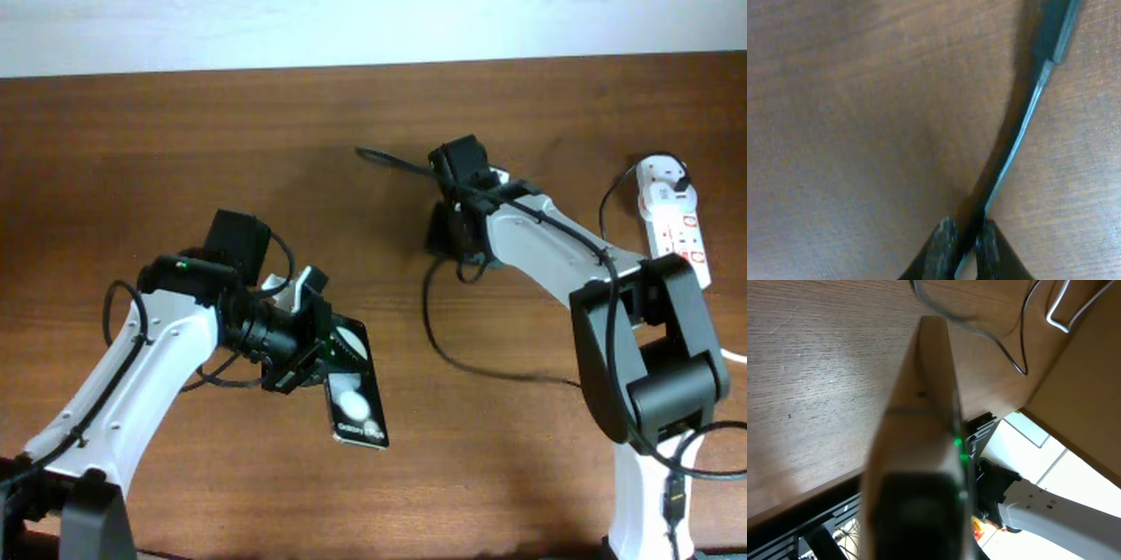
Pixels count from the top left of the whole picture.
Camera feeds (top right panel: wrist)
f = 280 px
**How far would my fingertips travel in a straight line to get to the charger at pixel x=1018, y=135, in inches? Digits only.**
1.4

